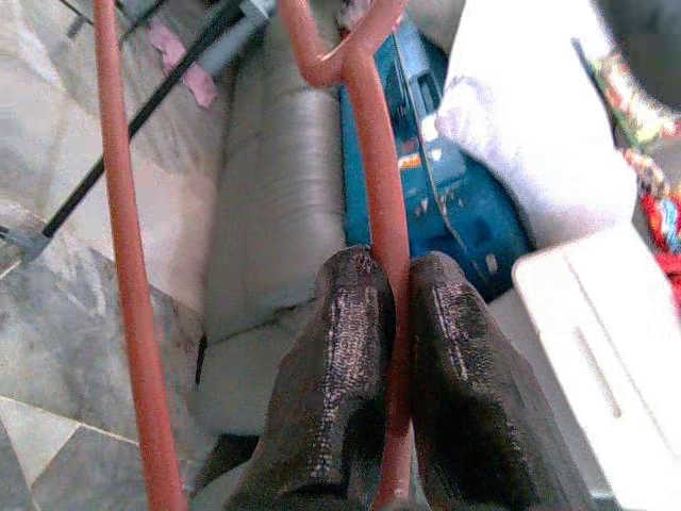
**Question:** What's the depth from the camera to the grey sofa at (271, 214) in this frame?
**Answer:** I'd estimate 85 centimetres.

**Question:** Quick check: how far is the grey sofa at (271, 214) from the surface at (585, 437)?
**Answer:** 63 centimetres or so.

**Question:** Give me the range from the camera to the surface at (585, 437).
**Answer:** Roughly 59 centimetres from the viewpoint.

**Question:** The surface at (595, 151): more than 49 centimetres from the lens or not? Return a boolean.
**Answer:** true

